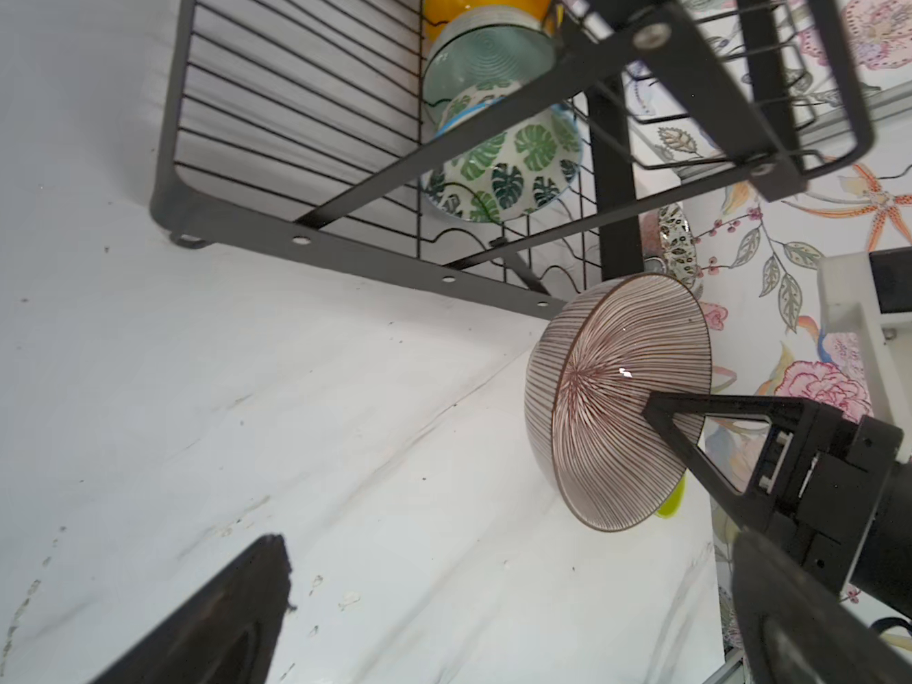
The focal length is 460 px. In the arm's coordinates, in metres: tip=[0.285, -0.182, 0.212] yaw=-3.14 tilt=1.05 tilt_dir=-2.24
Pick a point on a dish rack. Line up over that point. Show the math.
Dish rack: at (359, 255)
Where the gripper would land: (196, 499)
Error right in the picture ≈ 0.045 m
Error up in the picture ≈ 0.119 m
Picture right, in the arm's axes = (cos(yaw), sin(yaw)) = (cos(-3.14), sin(-3.14)) = (-1.000, -0.002)
Picture up, in the arm's axes = (-sin(yaw), cos(yaw)) = (0.002, -1.000)
Move = error right * picture right + error up * picture up = 0.045 * (-1.000, -0.002) + 0.119 * (0.002, -1.000) = (-0.045, -0.119) m
Target = tip + move = (0.285, -0.182) + (-0.045, -0.119) = (0.240, -0.301) m
Distance to move = sqrt((-0.045)^2 + (-0.119)^2) = 0.127 m
Already lined up (within 0.02 m)? 0.127 >= 0.02, so no
